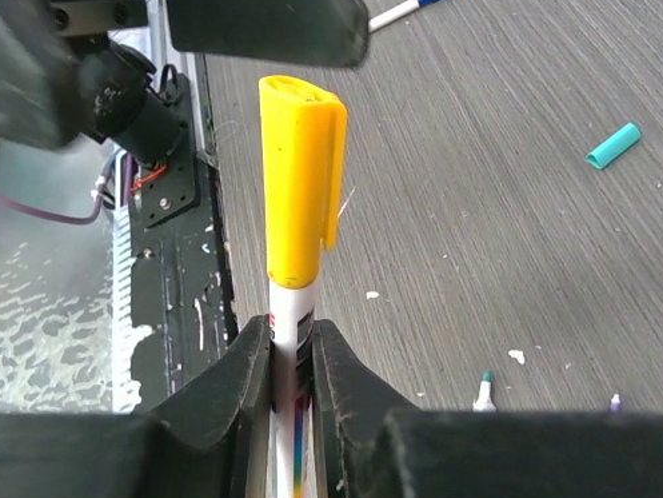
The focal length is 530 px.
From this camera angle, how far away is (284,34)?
0.425ft

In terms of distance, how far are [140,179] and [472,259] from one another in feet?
1.21

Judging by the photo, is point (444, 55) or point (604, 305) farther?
point (444, 55)

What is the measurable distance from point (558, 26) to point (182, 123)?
36.2 cm

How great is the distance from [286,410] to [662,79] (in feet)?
1.13

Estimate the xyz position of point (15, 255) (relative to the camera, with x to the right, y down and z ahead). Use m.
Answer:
(-0.392, 0.008, 0.623)

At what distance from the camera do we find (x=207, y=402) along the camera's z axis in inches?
3.29

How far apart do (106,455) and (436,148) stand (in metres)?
0.40

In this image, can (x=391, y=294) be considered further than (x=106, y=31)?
Yes

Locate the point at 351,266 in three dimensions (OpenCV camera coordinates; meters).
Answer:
(0.015, 0.013, 0.397)

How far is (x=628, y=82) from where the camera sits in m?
0.36

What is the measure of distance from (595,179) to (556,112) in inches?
2.40

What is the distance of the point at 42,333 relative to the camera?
0.53 metres

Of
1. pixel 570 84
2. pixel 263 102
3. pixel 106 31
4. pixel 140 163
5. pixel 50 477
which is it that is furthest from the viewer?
pixel 140 163

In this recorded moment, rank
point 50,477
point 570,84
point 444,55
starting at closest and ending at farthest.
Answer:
point 50,477
point 570,84
point 444,55

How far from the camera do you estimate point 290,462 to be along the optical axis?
0.478ft

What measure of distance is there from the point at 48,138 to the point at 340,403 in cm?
6.3

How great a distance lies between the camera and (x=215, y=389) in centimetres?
9.0

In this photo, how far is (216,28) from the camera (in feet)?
0.47

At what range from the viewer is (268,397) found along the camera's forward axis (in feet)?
0.39

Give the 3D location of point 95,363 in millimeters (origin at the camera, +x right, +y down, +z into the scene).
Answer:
(-222, 108, 476)

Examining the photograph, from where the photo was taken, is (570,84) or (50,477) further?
(570,84)

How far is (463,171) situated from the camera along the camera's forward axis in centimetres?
38.7
